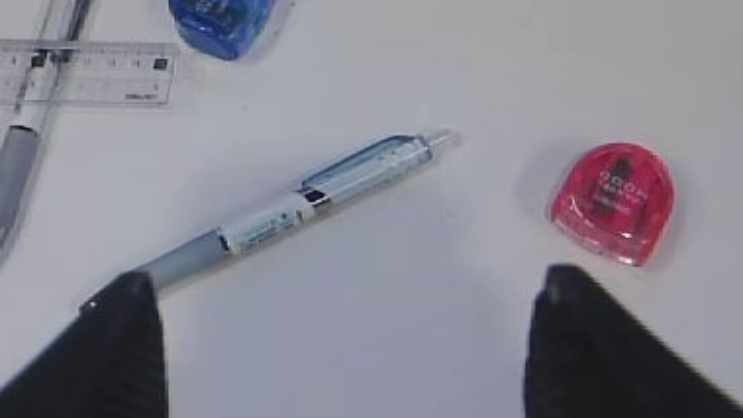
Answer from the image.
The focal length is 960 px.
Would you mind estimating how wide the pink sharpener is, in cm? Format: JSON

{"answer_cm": 3.9}

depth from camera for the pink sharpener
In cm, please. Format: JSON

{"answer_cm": 33.8}

